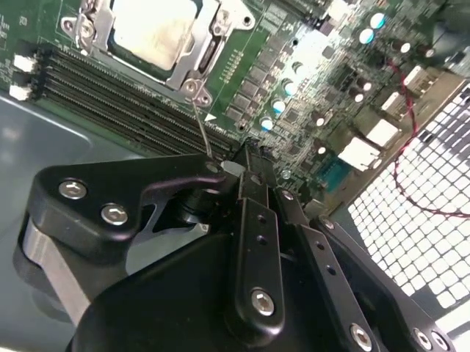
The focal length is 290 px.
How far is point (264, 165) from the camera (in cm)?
14.4
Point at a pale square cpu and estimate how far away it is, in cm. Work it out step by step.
Location: (150, 30)
Edges: (114, 35), (183, 35)
Apparent size = 183 − 114 = 69 px
Real size ≈ 4.2 cm
Distance = focal length × real size / apparent size = 290 × 4.2 / 69 = 17.7 cm
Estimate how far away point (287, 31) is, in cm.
17.6
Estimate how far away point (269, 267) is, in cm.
7.3
